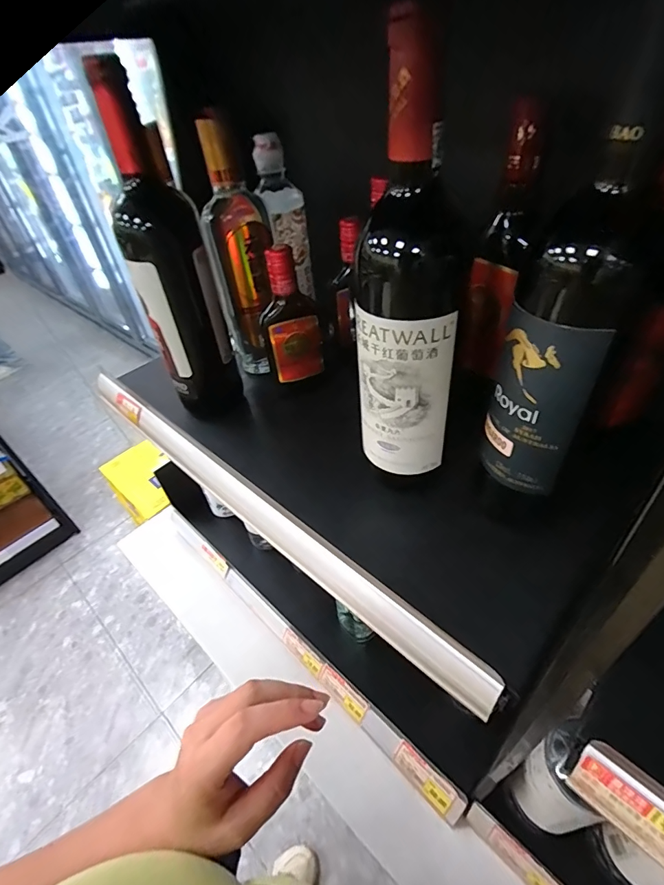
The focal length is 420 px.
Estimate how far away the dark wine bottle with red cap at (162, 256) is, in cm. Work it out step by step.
Edges: (97, 53), (218, 412)
True size ≈ 35.6 cm
Size in pixels = √((218 - 97)² + (412 - 53)²) = 379 px
Distance = focal length × true size / size in pixels = 420 × 35.6 / 379 = 39.5 cm
